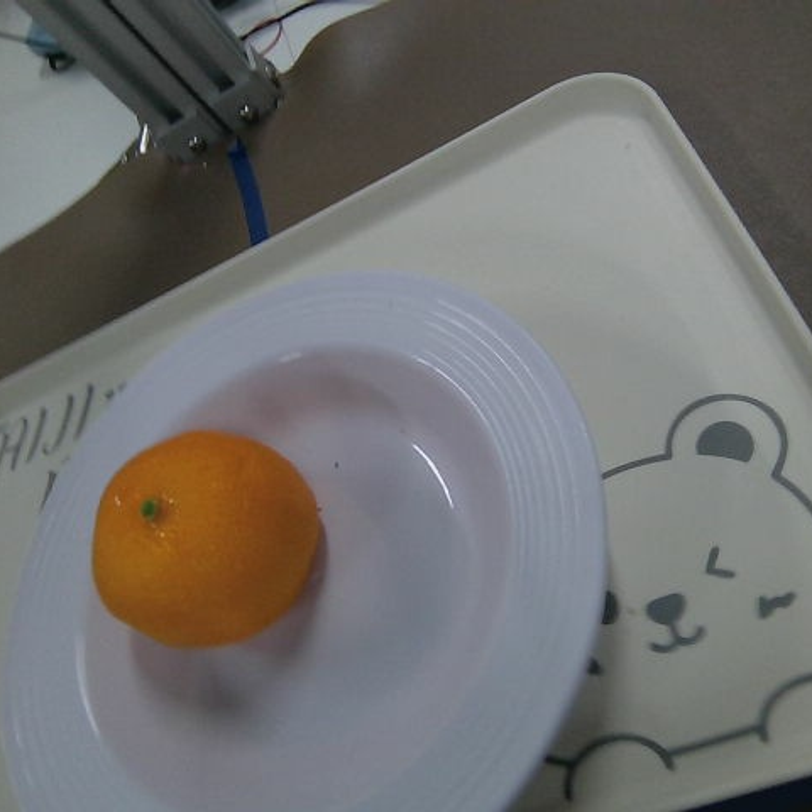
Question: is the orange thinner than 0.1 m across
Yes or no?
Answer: Yes.

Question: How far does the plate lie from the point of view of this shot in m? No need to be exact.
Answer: 0.23 m.

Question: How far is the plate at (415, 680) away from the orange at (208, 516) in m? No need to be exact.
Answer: 0.08 m.

